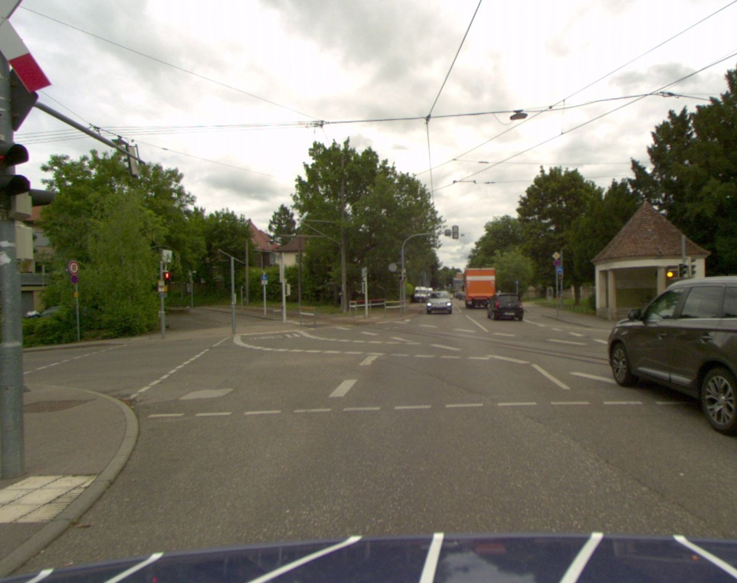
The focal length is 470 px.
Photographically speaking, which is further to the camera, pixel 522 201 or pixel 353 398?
pixel 522 201

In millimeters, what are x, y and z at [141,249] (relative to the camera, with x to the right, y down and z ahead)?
(-10768, -2020, 25056)

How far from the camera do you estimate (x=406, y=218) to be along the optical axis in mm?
34365

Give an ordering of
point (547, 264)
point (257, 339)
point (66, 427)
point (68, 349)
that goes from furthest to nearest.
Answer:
point (547, 264), point (68, 349), point (257, 339), point (66, 427)

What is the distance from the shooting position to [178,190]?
1777 inches

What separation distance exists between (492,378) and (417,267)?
68.5 meters

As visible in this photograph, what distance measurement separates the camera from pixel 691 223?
23.4 metres

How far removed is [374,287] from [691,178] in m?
30.0

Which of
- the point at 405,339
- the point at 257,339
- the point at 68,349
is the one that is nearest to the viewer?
the point at 405,339

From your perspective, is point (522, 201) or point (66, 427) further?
point (522, 201)

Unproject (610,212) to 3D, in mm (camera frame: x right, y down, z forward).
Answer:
(13741, -4424, 24664)

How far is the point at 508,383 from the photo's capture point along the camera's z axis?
328 inches

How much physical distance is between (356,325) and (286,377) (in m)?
14.0

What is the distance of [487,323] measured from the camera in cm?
2381

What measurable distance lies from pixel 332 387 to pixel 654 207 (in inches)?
1013

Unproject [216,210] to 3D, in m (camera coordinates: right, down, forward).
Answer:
(-20.26, -11.15, 69.65)

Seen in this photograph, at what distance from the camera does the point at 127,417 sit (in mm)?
7902

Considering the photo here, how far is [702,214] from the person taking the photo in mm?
22870

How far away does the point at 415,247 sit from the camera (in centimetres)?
4058

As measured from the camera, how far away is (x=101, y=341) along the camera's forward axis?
2335 cm

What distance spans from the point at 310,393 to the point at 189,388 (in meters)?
3.00

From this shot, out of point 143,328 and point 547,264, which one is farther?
point 547,264

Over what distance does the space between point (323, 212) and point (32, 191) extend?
45.3 metres
